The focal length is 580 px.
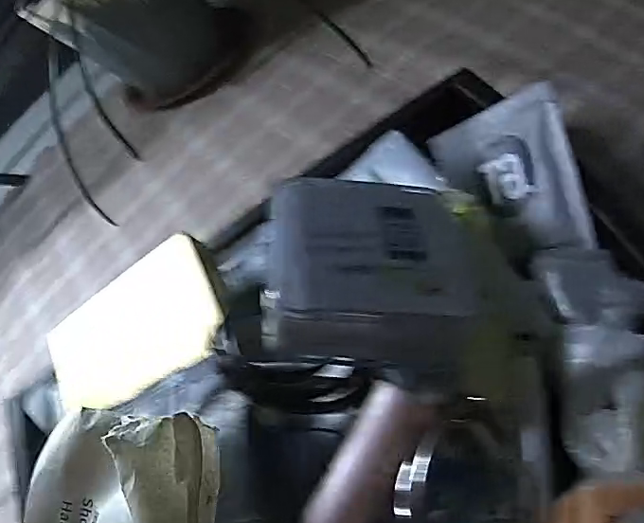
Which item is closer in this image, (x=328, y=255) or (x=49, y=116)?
(x=328, y=255)

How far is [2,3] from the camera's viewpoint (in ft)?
1.610

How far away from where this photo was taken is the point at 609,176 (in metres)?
0.275

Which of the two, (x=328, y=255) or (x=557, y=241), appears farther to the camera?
(x=557, y=241)

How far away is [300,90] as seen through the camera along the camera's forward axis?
0.409 metres

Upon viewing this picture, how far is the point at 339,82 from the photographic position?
0.397 meters

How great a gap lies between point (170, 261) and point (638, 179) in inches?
9.24

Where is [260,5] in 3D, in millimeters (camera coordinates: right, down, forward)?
(-41, -239, 506)

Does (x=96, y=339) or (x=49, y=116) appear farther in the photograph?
(x=49, y=116)

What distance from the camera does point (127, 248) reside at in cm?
40.1

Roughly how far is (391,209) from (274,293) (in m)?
0.056

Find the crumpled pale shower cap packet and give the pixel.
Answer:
(95, 513)

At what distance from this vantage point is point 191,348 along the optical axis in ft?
0.742

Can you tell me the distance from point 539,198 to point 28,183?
48.4 centimetres

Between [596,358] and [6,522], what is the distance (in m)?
0.356

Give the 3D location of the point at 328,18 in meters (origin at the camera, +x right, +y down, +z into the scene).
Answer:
(0.015, -0.197, 0.448)

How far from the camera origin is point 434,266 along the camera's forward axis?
19.4cm

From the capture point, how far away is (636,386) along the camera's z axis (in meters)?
0.163
